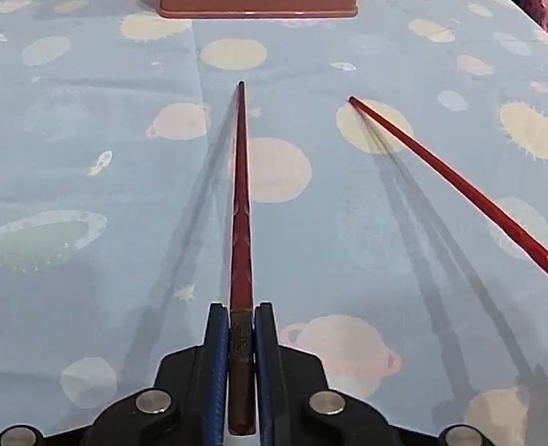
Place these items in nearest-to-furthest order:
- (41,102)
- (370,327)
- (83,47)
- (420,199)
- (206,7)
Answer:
(370,327) → (420,199) → (41,102) → (83,47) → (206,7)

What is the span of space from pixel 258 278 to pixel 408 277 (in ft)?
0.246

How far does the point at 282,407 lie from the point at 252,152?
193 mm

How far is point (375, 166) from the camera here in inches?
10.13

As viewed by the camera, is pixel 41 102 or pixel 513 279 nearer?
pixel 513 279

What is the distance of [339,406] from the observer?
2.94 inches

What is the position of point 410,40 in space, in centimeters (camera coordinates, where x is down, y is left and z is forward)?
(-16.2, -12.6, 36.3)

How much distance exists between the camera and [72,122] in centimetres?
25.7

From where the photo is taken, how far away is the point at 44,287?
18.8cm

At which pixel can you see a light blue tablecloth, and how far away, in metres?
(67,166), 0.234 metres

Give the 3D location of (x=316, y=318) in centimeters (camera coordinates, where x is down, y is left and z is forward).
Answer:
(4.3, -1.9, 19.5)

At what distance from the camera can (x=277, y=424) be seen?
73 mm

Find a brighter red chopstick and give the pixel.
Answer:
(463,184)

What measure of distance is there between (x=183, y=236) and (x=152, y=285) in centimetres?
3.1

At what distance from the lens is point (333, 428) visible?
70mm

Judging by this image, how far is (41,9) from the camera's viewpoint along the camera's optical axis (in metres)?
0.354

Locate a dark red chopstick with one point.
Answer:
[240, 202]

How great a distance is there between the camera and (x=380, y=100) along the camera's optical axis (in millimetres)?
298

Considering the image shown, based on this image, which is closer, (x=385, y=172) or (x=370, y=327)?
(x=370, y=327)

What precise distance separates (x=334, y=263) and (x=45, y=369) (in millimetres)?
143
